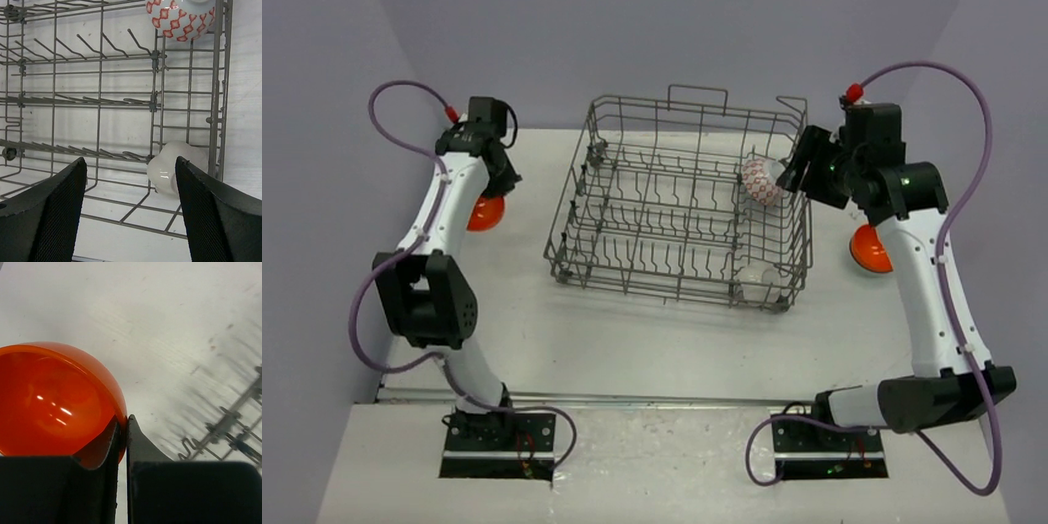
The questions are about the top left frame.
Query: Work out how far left or right the patterned bowl at (180, 8) is from the claw. (in millimeters) Tell me briefly.
Result: My estimate is 63 mm right.
Query: How far must the end effector move forward until its tips are level with the patterned bowl at (180, 8)? (in millimeters) Tell me briefly.
Result: Roughly 244 mm ahead of the tips.
